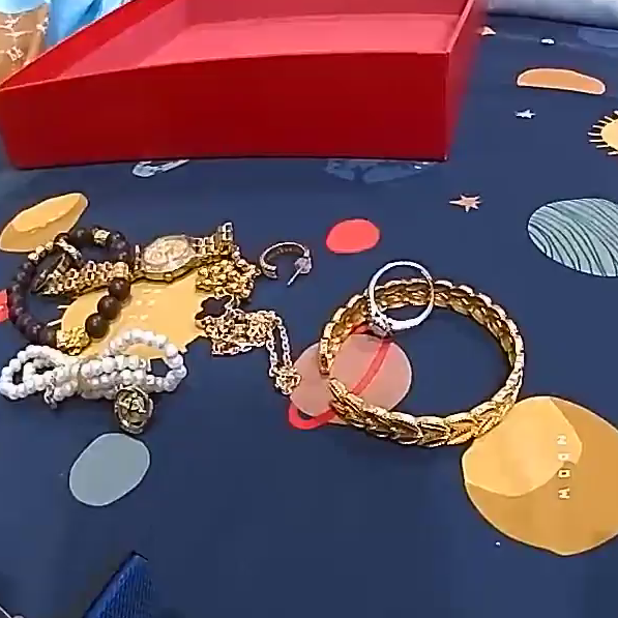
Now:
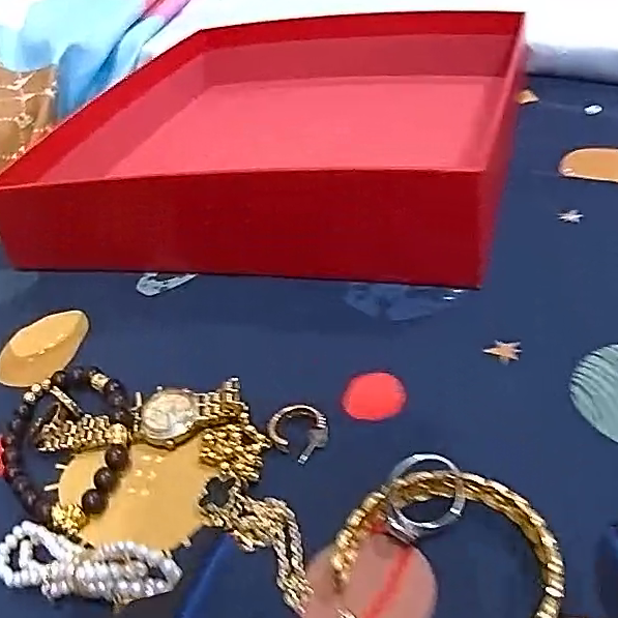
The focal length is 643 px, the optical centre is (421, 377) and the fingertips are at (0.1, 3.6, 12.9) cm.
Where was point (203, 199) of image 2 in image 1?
[194, 91]
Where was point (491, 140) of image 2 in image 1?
[457, 39]
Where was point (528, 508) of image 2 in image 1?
[493, 305]
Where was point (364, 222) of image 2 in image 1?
[343, 100]
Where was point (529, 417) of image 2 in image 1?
[491, 249]
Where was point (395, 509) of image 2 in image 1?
[374, 311]
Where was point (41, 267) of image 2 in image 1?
[40, 165]
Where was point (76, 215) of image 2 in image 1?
[76, 114]
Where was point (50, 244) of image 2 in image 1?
[49, 143]
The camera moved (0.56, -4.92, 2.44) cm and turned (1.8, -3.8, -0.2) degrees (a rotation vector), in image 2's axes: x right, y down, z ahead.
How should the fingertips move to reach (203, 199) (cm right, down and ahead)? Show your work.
Same point in image 1: (194, 91)
Lens distortion: too large to triangulate
Estimated depth ≈ 22.8 cm
Right of the camera ≈ -8.3 cm
Down from the camera ≈ -6.8 cm
Offset = (right, down, depth) - fingertips = (-8.3, -6.8, 22.8) - (0.1, 3.6, 12.9) = (-8.4, -10.4, 9.9) cm
If I closed now, would that point be between the fingertips? no
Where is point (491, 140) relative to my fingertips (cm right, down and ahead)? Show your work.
Same point in image 1: (457, 39)
Lens distortion: too large to triangulate
Estimated depth ≈ 21.8 cm
Right of the camera ≈ 2.5 cm
Down from the camera ≈ -8.5 cm
Offset = (right, down, depth) - fingertips = (2.5, -8.5, 21.8) - (0.1, 3.6, 12.9) = (2.4, -12.1, 8.9) cm
If I closed now, would that point be between the fingertips? no
